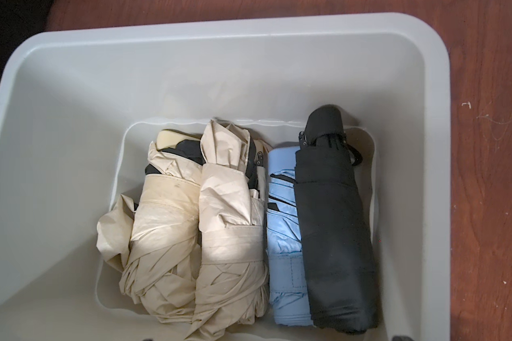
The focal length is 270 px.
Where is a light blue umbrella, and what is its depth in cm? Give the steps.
Location: (283, 231)
Opposite edges: (278, 149), (292, 325)
Apparent span = √((292 − 278)² + (325 − 149)²) = 177 px
Physical span ≈ 15.1 cm
Depth = focal length × physical span / apparent span = 270 × 15.1 / 177 = 23.0 cm
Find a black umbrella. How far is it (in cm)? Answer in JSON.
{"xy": [335, 231], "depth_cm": 19.1}
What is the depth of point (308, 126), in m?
0.229
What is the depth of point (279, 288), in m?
0.233
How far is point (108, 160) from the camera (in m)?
0.271
